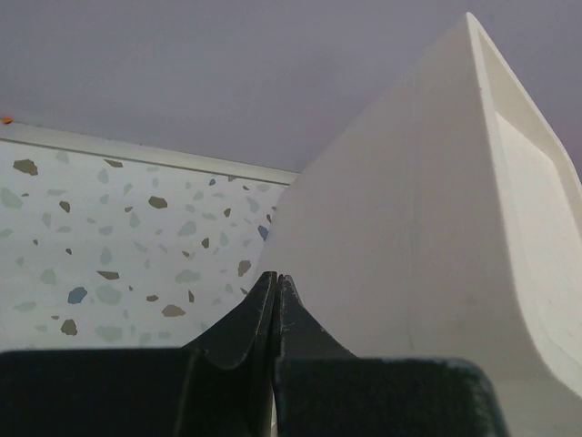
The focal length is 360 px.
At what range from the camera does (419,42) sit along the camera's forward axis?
34.9 centimetres

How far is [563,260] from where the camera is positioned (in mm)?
250

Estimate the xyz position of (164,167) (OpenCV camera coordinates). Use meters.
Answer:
(-0.147, -0.059, 0.391)

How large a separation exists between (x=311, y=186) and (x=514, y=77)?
204mm

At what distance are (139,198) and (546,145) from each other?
15.78 inches

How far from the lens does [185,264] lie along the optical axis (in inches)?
14.02

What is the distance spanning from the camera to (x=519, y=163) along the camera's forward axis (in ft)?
0.954

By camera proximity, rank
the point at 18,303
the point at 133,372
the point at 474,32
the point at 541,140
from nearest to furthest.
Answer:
the point at 133,372 → the point at 474,32 → the point at 18,303 → the point at 541,140

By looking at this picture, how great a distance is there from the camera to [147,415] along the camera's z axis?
0.030m

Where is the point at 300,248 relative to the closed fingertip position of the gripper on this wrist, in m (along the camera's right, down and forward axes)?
(0.011, -0.001, 0.166)

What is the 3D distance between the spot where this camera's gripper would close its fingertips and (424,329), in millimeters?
68

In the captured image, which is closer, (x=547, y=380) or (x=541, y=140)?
(x=547, y=380)

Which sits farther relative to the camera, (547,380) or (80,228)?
(80,228)

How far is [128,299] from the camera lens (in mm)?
315

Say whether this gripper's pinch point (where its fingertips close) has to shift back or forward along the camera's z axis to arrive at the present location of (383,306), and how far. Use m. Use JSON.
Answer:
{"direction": "forward", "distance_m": 0.035}

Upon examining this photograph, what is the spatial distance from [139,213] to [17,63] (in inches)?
6.24

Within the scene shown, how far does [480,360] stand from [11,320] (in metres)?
0.316

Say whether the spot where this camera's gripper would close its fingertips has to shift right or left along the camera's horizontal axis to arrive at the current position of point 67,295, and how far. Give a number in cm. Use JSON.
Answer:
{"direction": "left", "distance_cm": 18.2}

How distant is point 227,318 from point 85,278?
26.7 cm

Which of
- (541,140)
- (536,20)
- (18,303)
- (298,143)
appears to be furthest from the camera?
(298,143)

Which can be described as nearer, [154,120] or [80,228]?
[80,228]

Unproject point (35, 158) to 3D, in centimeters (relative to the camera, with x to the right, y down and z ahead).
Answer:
(-24.2, -5.8, 32.4)

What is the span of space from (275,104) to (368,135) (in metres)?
0.139

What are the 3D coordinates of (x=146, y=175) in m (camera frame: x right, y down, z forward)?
(-0.160, -0.049, 0.377)

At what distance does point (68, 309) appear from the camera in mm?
288

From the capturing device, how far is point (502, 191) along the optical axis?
15.3 centimetres

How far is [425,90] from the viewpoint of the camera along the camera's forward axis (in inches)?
9.83
